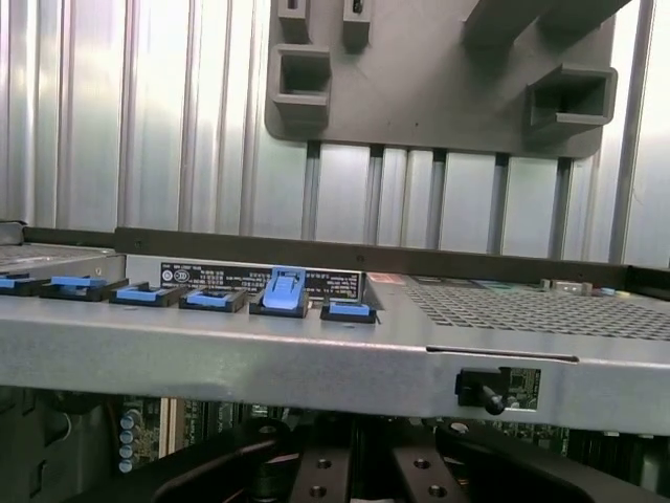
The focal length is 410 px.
(1) Please verify whether the lens is less than 13 in from the point at (111, 51). Reply YES or NO.
Solution: YES
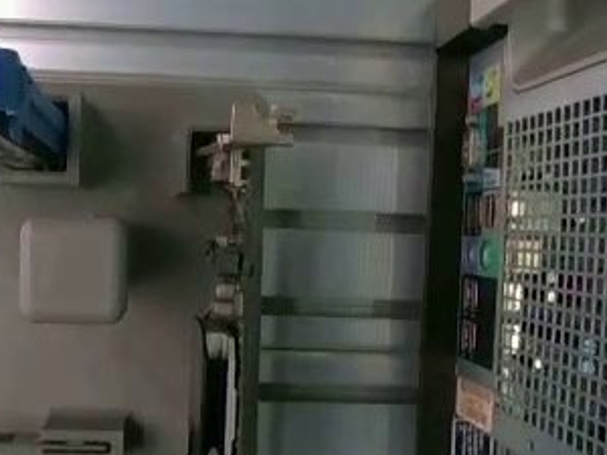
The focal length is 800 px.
(2) Please verify whether the lens is less than 20 in from the point at (460, 126). Reply YES or NO.
Solution: YES
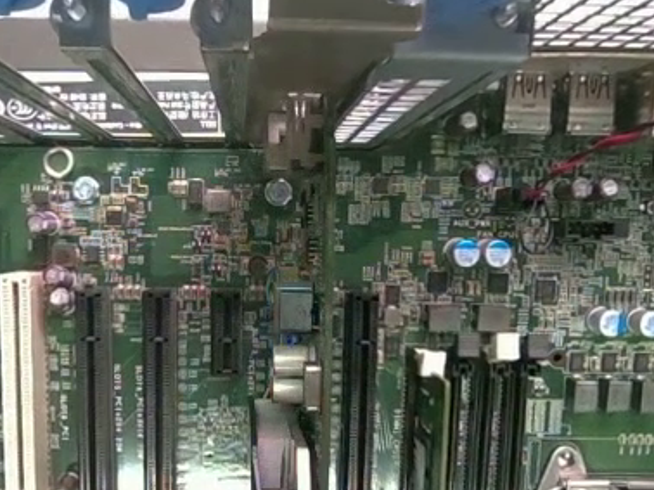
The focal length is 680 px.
(3) Please verify whether the lens is less than 5 in from the point at (121, 470). Reply YES or NO.
Solution: NO
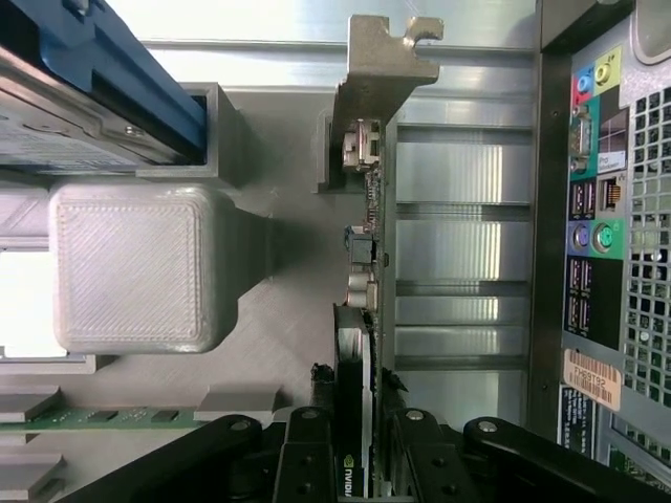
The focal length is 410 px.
(4) Please verify whether the lens is less than 20 in from the point at (286, 293). Reply YES or NO.
Solution: YES
